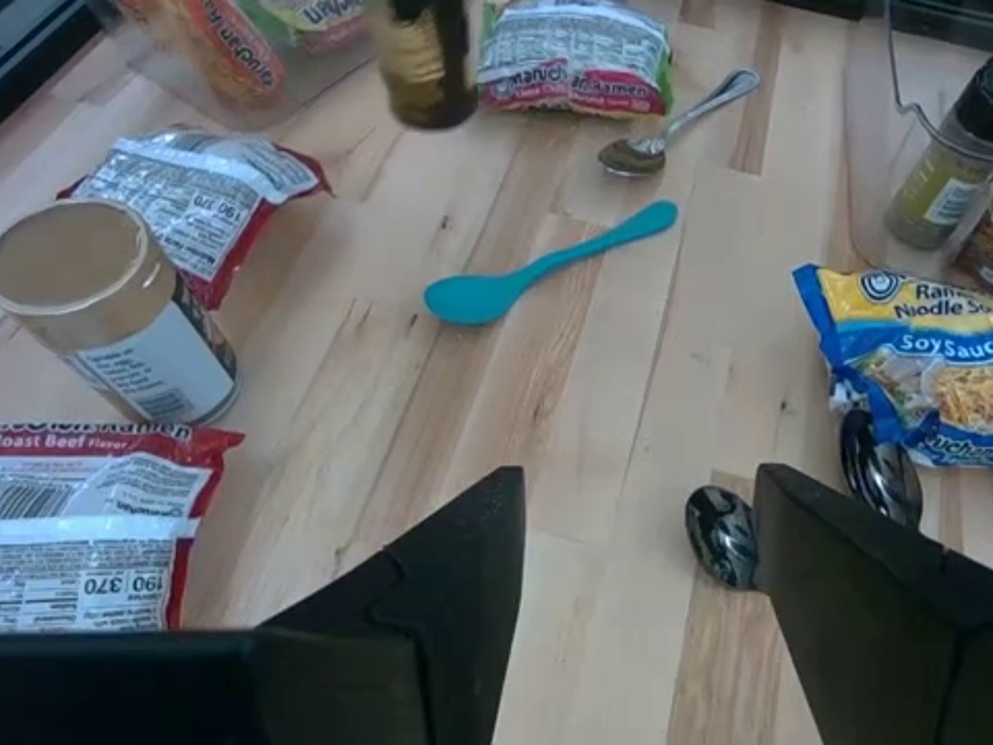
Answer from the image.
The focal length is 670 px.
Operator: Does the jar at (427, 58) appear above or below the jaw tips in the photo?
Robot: above
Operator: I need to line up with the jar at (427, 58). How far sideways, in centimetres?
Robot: left by 8.9 centimetres
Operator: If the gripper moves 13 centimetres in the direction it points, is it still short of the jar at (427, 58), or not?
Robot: yes
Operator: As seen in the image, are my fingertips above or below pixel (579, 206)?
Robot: below
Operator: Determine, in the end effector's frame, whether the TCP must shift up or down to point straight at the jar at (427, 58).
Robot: up
